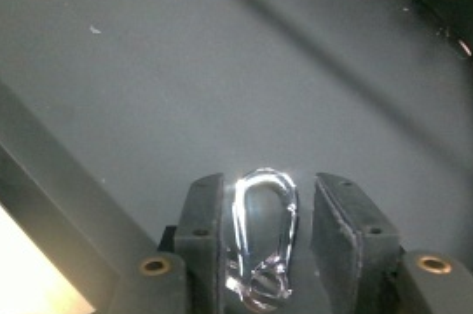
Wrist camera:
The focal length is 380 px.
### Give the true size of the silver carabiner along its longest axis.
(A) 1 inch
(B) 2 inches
(B)

